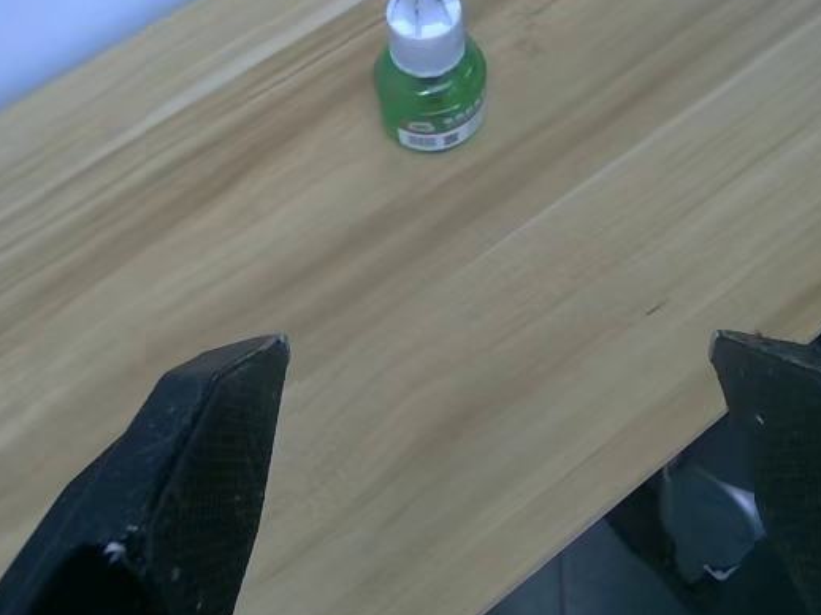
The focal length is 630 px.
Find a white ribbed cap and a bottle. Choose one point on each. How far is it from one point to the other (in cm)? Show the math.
White ribbed cap: at (423, 11), depth ≈ 20.1 cm
Bottle: at (430, 67), depth ≈ 21.5 cm
Difference in the image plane ≈ 1.3 cm
Depth difference = 21.5 - 20.1 = 1.4 cm
Total distance = sqrt(difference in the image plane^2 + depth difference^2) = sqrt(1.3^2 + 1.4^2) = 1.9 cm
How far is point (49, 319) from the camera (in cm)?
25.1
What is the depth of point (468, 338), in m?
0.231
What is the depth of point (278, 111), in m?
0.279
